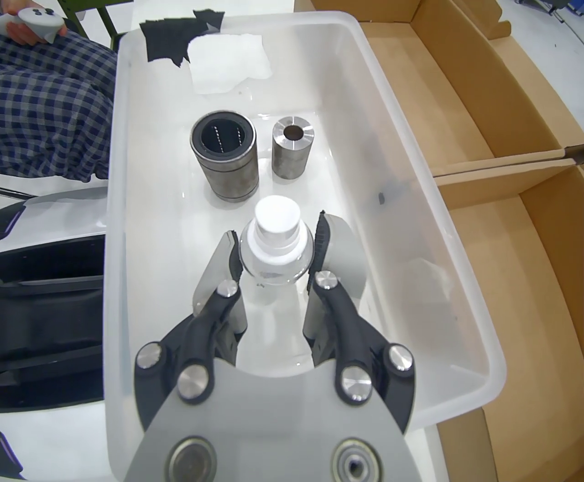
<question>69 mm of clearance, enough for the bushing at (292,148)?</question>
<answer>Yes.</answer>
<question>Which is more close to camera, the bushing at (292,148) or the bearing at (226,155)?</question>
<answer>bearing</answer>
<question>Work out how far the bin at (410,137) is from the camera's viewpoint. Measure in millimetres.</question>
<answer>142</answer>
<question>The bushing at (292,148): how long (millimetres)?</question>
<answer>61</answer>
